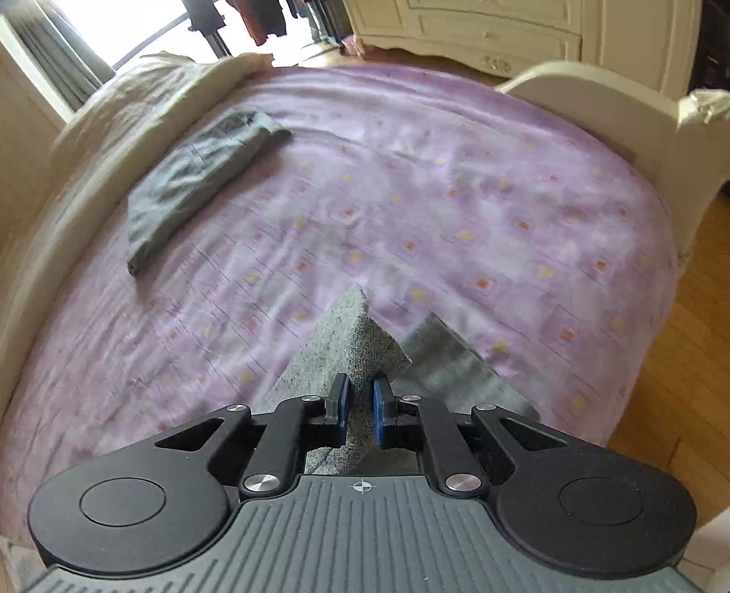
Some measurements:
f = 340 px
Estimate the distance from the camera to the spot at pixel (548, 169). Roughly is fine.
Approx. 325 millimetres
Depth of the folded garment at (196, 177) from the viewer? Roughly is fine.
Approx. 473 millimetres
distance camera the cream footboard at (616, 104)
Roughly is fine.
Approx. 270 millimetres
